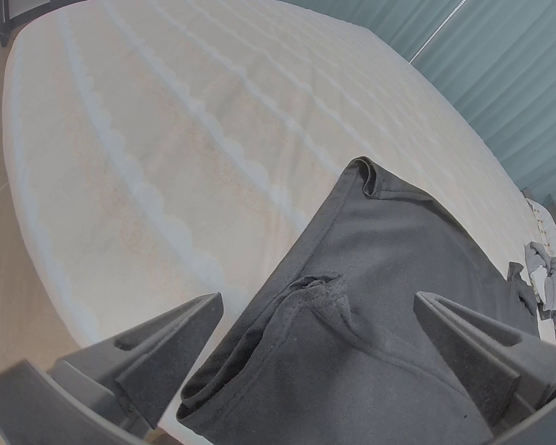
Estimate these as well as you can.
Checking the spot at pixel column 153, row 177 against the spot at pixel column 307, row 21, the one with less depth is the spot at pixel column 153, row 177.
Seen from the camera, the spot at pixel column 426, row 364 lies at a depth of 13.7 centimeters.
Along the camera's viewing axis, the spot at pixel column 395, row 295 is 15.9 centimeters out.
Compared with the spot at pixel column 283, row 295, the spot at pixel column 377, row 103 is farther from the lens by 18.4 centimeters.
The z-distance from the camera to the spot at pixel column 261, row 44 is 26.5 centimeters.
